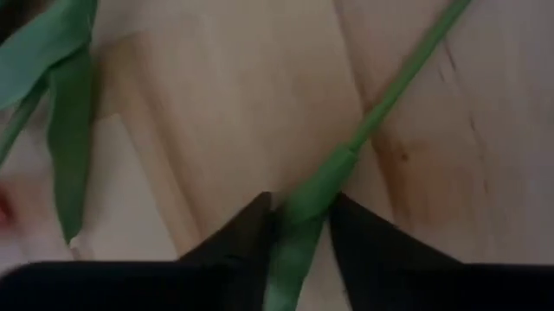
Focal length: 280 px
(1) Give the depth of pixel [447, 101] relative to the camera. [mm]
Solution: Pixel [447, 101] sits about 98 mm away.
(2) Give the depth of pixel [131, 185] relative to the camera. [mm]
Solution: Pixel [131, 185] sits about 125 mm away.
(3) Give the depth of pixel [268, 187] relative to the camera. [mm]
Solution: Pixel [268, 187] sits about 115 mm away.
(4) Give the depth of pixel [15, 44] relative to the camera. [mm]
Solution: Pixel [15, 44] sits about 101 mm away.
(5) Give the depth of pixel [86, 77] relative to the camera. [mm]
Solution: Pixel [86, 77] sits about 109 mm away.
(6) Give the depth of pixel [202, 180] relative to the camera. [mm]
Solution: Pixel [202, 180] sits about 119 mm away.
